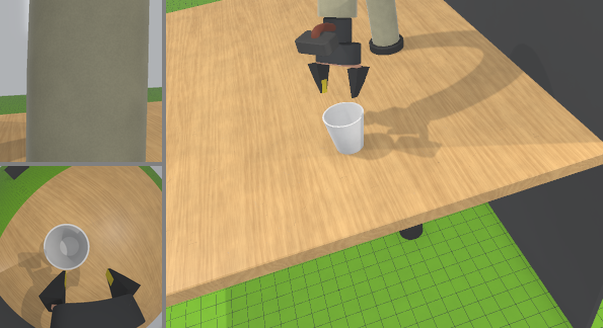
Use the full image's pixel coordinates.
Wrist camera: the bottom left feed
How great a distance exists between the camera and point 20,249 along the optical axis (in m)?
0.195

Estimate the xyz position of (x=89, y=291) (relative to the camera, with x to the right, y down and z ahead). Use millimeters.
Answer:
(29, 134, 212)

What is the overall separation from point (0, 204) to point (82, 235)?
6.482 feet

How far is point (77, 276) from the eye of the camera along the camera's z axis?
208mm

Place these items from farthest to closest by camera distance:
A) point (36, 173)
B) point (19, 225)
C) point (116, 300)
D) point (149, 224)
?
point (36, 173), point (149, 224), point (19, 225), point (116, 300)

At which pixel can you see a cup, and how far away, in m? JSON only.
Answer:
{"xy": [66, 246], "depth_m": 0.200}

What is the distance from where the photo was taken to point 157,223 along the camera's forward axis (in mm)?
227

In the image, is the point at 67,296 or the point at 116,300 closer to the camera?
the point at 116,300

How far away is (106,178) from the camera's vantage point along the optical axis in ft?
0.680

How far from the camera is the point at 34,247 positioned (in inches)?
7.79

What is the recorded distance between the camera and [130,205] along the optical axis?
21.5 centimetres

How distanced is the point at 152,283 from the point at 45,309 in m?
0.452

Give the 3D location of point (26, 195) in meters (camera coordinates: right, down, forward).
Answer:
(-0.874, -0.859, 0.897)

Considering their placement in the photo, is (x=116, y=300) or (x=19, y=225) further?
(x=19, y=225)

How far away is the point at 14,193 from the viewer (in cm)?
87.0

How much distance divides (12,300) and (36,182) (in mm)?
1591

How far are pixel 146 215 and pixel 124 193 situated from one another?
0.118 meters

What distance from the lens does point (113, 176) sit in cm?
20.9
